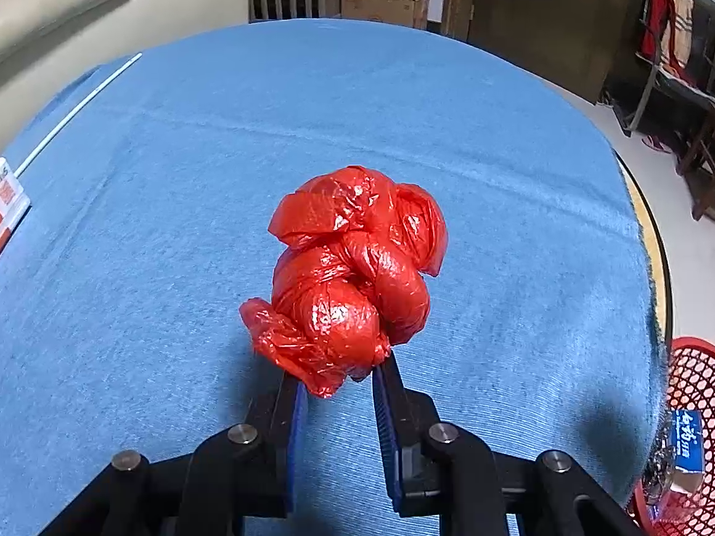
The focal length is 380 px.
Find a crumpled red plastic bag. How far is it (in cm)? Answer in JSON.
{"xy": [352, 274], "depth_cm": 10.3}
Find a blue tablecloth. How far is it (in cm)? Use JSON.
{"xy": [189, 188], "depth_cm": 30.5}
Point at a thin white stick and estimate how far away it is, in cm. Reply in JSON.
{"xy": [77, 109], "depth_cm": 40.8}
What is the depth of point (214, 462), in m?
0.066
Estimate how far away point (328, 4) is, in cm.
165.2
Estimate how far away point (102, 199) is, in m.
0.299
